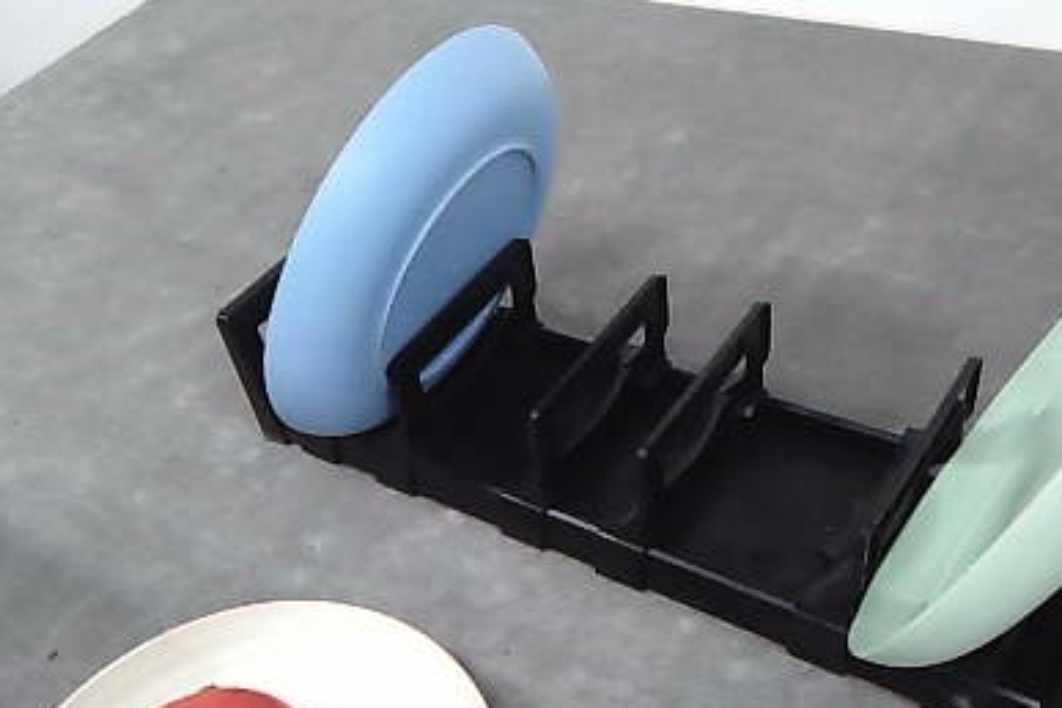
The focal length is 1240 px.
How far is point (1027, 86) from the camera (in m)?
0.74
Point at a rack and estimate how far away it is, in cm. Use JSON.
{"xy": [723, 495], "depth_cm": 54.7}
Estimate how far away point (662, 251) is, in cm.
69.2
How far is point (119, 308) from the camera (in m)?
0.74
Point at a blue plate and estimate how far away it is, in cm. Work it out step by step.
Location: (440, 177)
Edges: (272, 401), (538, 59)
Size in the image = √((538 - 272)² + (401 - 59)²) = 433 px
Actual size ≈ 18.5 cm
Depth = focal length · actual size / size in the image = 1240 · 18.5 / 433 = 53.0 cm
